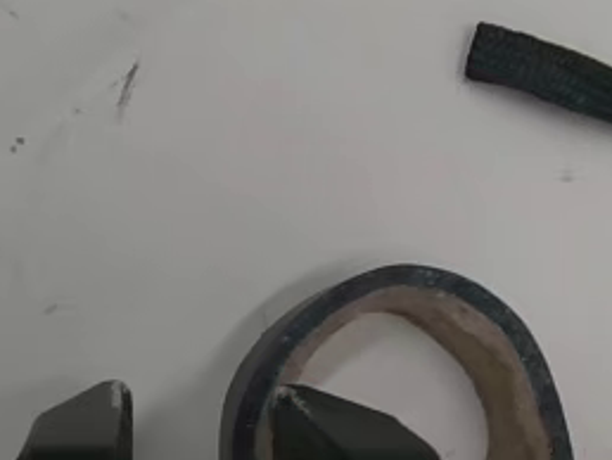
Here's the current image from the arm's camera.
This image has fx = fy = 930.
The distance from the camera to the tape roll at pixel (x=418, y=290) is 11.6 cm.
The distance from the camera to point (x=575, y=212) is 13.3 cm.
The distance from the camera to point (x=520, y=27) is 13.7 cm.
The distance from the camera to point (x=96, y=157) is 11.6 cm.
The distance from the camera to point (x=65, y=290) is 11.1 cm.
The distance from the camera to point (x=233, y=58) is 12.4 cm.
